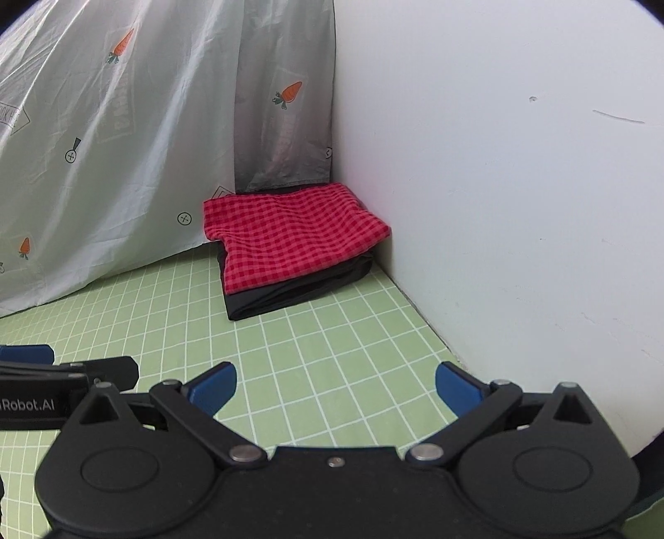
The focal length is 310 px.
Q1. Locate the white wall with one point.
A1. x=497, y=187

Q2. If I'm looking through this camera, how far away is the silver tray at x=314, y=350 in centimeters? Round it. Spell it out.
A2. Silver tray not found

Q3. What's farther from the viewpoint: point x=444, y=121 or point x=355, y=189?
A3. Point x=355, y=189

